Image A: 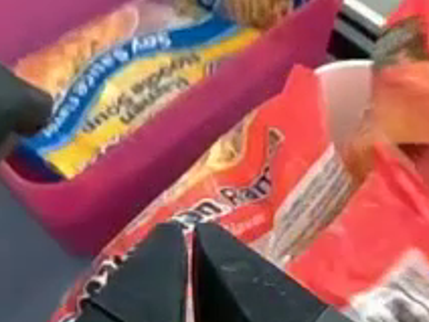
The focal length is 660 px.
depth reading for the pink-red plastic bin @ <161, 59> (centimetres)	32
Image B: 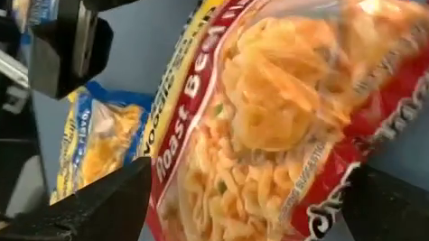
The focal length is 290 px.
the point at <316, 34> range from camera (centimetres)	8
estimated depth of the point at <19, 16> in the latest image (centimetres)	40
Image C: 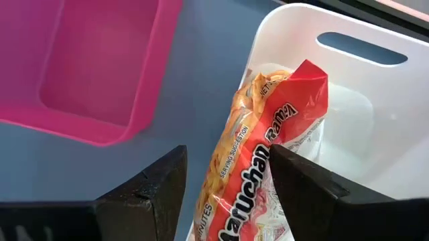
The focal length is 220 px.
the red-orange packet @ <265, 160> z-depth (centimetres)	10
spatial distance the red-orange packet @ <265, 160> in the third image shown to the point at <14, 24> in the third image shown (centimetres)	21
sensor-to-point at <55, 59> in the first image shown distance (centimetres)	33
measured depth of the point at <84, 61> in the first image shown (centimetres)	33
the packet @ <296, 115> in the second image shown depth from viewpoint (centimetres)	8
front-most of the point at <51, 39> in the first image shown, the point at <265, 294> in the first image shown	point at <265, 294> in the first image shown
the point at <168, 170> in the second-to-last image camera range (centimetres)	11
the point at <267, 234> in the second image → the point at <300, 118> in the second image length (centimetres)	3
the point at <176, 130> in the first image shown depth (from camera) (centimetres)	28
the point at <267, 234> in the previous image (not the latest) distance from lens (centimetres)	8
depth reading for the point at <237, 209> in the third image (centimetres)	10
